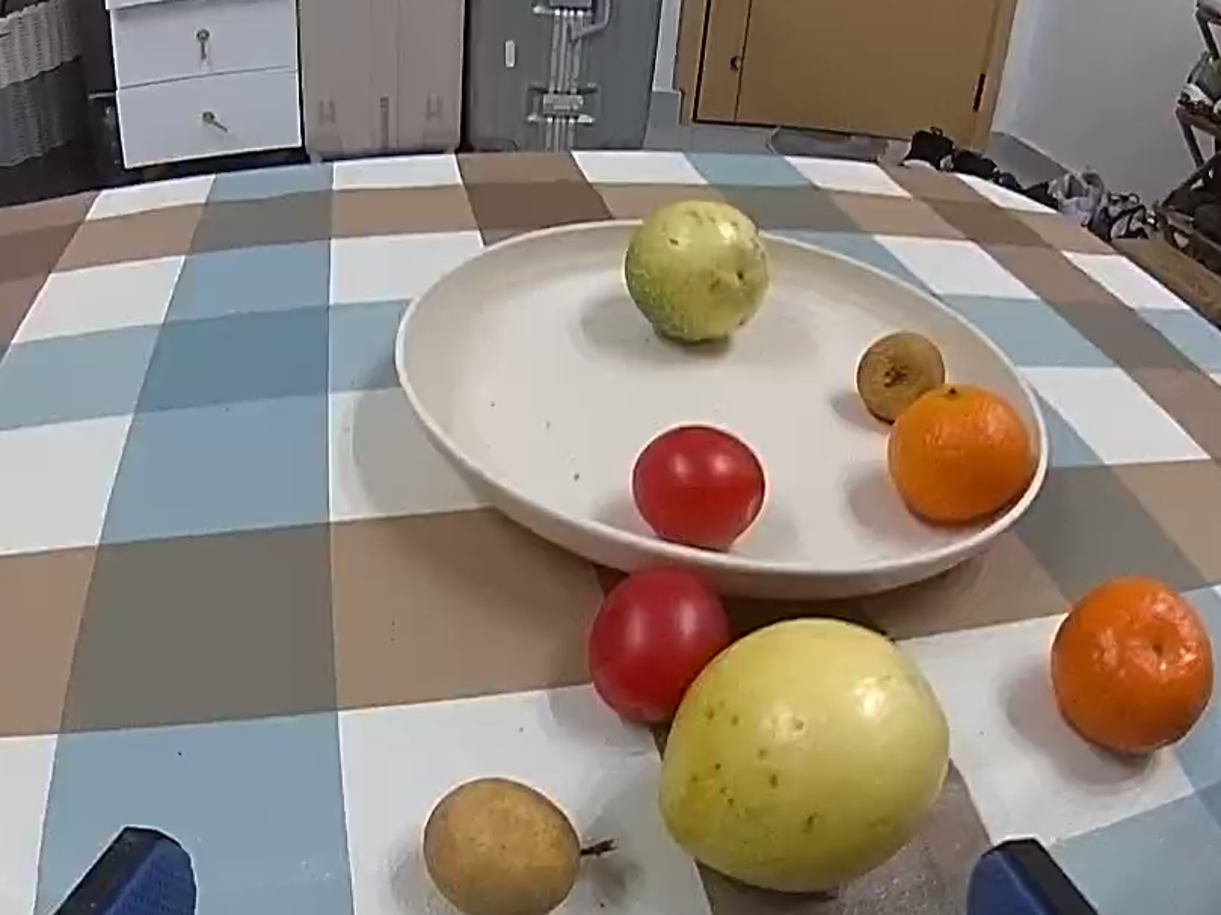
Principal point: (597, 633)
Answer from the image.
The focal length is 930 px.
(1) What would the coordinates of the big yellow pear be in the camera's reference frame (x forward, y left, z up), in cm?
Solution: (16.4, -4.2, -3.3)
